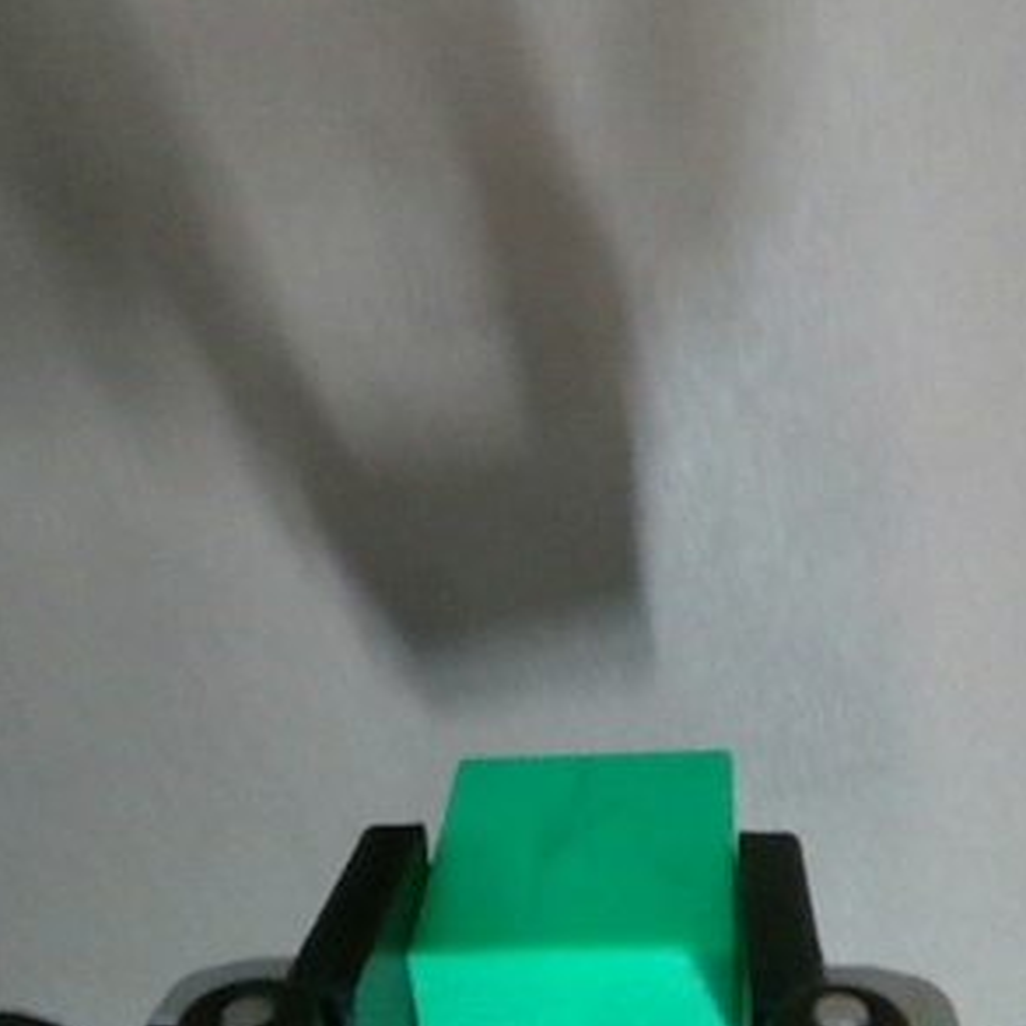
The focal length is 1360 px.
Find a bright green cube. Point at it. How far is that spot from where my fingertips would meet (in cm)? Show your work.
Where the fingertips would meet: pixel (580, 965), depth ≈ 16.4 cm
Bright green cube: pixel (572, 964), depth ≈ 13.3 cm
Ahead = object depth - fingertip depth = 13.3 - 16.4 = -3.1 cm
Right of the fingertips ≈ 0.1 cm
Down from the fingertips ≈ -1.2 cm
Straight-line distance = sqrt(ahead^2 + right^2 + down^2) = sqrt((-3.1)^2 + 0.1^2 + (-1.2)^2) = 3.3 cm
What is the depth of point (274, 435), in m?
0.185
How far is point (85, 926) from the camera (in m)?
0.228
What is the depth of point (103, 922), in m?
0.228
